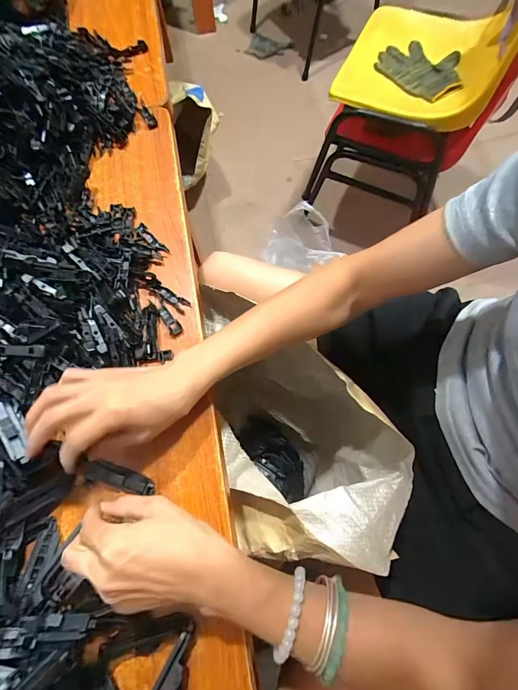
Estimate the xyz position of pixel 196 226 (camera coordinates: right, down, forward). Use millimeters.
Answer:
(-207, -392, 1144)

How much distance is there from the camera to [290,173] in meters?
1.264

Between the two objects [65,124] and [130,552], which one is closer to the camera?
[130,552]

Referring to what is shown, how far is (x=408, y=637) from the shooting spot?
0.774 feet

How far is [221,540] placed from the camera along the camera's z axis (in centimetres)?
25.8

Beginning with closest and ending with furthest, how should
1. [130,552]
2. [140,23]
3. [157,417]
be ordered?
[130,552] < [157,417] < [140,23]

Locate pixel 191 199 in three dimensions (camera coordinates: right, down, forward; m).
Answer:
(-0.220, -0.473, 1.125)

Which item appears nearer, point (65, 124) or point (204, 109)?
point (65, 124)

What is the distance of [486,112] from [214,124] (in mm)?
967

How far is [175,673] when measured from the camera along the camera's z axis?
0.900 ft

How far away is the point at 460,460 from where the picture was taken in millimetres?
364

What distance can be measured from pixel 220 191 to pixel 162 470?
1.162m

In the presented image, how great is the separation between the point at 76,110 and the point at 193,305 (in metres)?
0.305

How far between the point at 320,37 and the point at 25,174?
1652 mm

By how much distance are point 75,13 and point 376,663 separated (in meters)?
0.910

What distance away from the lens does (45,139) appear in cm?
41.3

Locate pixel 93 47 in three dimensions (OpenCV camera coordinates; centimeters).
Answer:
(-25.0, -45.0, 52.3)

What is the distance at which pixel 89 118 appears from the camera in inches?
17.80

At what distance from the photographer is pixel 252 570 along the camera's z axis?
0.251 metres

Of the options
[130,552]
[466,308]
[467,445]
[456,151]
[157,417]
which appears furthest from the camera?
[456,151]

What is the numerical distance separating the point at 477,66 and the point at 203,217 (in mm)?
809

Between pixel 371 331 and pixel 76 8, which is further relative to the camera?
pixel 76 8

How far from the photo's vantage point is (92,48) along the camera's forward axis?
1.711ft
